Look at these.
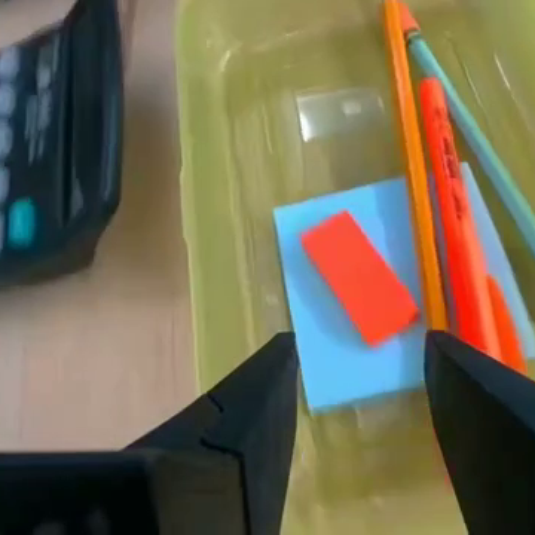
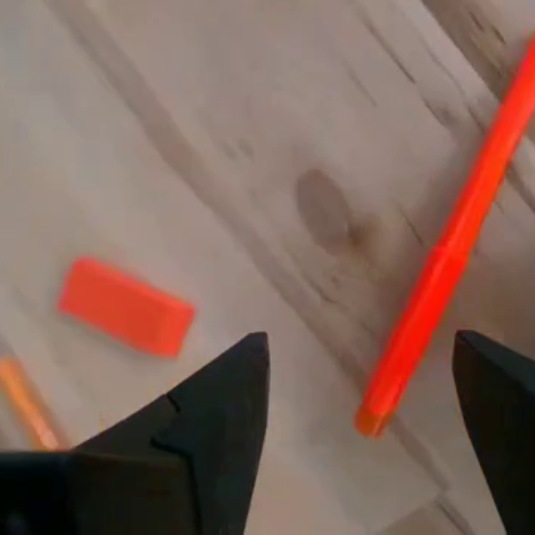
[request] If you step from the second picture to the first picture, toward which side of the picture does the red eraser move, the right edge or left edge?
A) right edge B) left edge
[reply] A
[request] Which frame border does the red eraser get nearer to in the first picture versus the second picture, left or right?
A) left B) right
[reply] B
